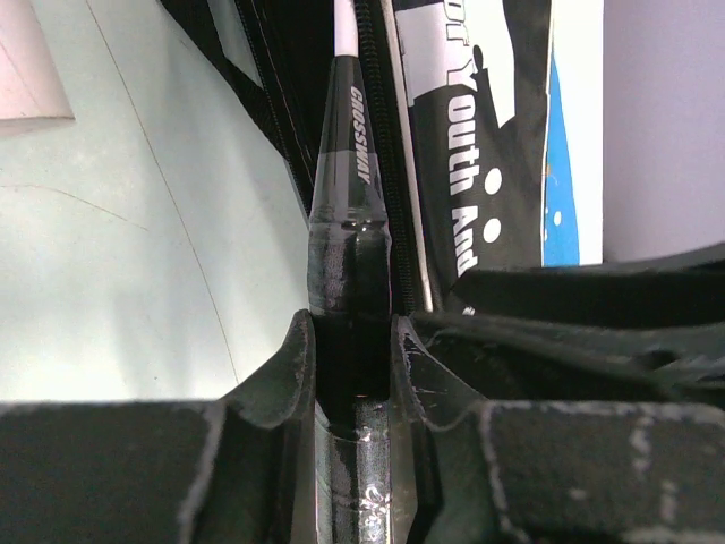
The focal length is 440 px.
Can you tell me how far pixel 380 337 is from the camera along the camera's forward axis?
130 mm

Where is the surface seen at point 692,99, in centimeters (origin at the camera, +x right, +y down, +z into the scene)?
(32.5, -17.2, 43.1)

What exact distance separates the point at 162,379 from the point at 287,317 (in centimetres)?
6.2

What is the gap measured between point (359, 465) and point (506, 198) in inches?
6.35

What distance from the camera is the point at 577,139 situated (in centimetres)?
40.0

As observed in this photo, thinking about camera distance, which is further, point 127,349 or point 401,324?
point 127,349

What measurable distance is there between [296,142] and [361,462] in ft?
0.422

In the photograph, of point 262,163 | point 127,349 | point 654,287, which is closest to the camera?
point 654,287

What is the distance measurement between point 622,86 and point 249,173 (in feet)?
1.493

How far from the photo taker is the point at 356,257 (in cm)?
12.7

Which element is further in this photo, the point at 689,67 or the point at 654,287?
the point at 689,67

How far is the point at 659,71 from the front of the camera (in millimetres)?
441

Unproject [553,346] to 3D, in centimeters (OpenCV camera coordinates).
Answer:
(5.0, 2.0, 11.7)

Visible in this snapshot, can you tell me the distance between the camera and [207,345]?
192 millimetres

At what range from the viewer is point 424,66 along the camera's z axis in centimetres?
16.1

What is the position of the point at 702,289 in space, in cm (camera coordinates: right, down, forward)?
(10.6, 0.6, 13.6)

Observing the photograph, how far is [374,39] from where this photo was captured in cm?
13.6

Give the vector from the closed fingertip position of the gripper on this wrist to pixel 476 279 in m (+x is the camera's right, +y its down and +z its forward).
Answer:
(0.048, -0.015, 0.037)

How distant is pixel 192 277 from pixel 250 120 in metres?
0.072

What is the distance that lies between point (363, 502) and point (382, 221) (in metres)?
0.084

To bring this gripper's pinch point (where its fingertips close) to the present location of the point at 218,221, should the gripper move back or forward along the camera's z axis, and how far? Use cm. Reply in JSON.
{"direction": "forward", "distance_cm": 3.7}

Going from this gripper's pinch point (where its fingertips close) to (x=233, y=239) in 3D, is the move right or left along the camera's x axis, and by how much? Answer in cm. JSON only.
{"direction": "left", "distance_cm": 5.7}

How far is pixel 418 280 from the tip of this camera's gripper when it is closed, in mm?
38

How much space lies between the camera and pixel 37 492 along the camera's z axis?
0.028 m

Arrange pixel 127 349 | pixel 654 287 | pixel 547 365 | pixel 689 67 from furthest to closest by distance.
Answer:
pixel 689 67 > pixel 127 349 > pixel 654 287 > pixel 547 365

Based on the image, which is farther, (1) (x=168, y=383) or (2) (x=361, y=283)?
(1) (x=168, y=383)

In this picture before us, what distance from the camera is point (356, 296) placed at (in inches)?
5.01
